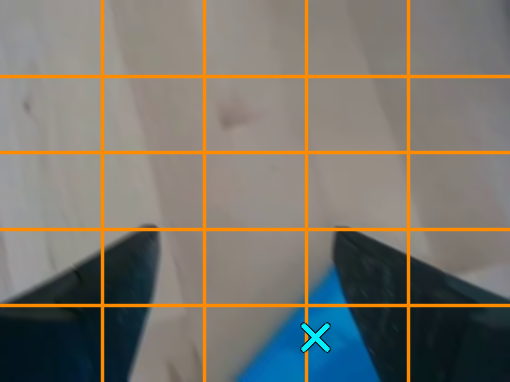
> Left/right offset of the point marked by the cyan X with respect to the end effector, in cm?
4.1 to the right
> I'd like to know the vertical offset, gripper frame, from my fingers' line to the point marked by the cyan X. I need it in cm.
7.7 down
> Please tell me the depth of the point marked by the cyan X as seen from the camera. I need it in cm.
17.6
